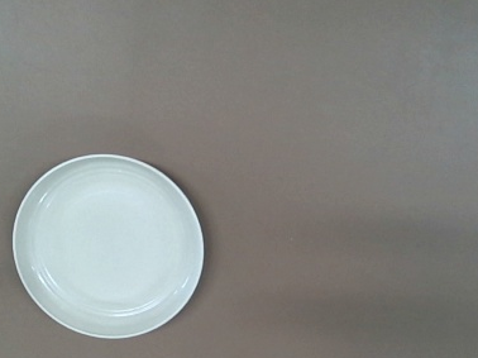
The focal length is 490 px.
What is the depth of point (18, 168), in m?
0.51
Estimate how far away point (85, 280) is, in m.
0.54
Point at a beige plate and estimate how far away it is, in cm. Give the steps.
Pixel: (108, 246)
Edges: (13, 246), (204, 246)
Apparent span = 204 - 13 = 191 px
True span ≈ 20.0 cm
Depth = focal length * true span / apparent span = 490 * 20.0 / 191 = 51.3 cm
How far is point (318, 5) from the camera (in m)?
0.46
